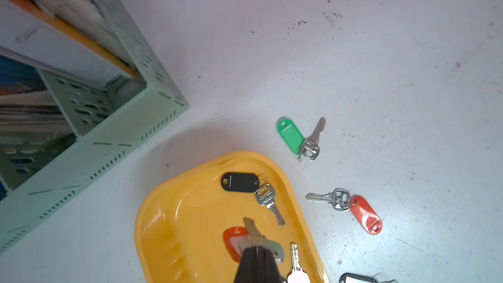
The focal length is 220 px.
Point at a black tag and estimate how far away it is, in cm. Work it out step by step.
Location: (235, 181)
Edge pixels: (220, 181), (258, 183)
Apparent size = √((258 − 220)² + (183 − 181)²) = 38 px
Actual size ≈ 4.8 cm
Distance = focal length × actual size ÷ apparent size = 220 × 4.8 ÷ 38 = 27.8 cm
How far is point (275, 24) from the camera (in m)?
0.285
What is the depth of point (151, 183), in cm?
28.1
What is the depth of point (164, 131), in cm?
28.4
